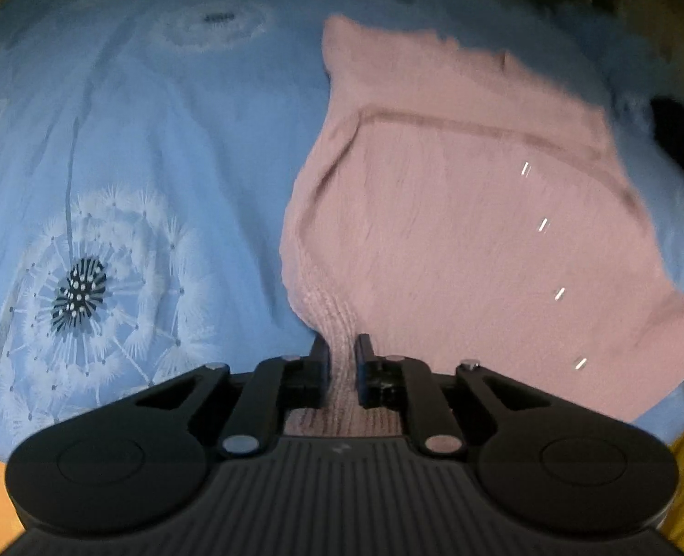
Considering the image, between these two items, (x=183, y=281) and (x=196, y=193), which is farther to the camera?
(x=196, y=193)

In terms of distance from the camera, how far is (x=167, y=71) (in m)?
0.303

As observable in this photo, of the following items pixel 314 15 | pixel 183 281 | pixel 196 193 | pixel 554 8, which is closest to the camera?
pixel 183 281

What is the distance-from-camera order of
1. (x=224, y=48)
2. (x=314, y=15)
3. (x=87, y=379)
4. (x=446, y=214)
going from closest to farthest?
(x=87, y=379), (x=446, y=214), (x=224, y=48), (x=314, y=15)

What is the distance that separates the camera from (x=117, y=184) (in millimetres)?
235

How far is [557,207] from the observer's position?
0.316 m

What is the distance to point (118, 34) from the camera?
323 mm

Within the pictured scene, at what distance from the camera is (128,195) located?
232 mm

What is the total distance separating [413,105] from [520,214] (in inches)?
6.25

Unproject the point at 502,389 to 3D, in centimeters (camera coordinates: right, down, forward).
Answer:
(4.5, 3.2, 8.7)

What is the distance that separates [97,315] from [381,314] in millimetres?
190

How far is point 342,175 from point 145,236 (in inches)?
6.39

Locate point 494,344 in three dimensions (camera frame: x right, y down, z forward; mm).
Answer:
(113, 50, 236)

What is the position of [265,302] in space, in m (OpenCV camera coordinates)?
(-0.049, 0.016, 0.219)

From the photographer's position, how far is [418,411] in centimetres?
7.5

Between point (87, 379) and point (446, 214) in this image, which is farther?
point (446, 214)

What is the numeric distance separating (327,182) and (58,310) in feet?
0.739

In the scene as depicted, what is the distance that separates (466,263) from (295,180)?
0.153 m

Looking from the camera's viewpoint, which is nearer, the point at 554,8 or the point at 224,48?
the point at 224,48

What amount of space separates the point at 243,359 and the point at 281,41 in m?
0.385

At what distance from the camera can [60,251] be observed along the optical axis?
0.649 feet

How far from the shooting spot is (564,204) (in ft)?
1.053

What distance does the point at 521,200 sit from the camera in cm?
30.7
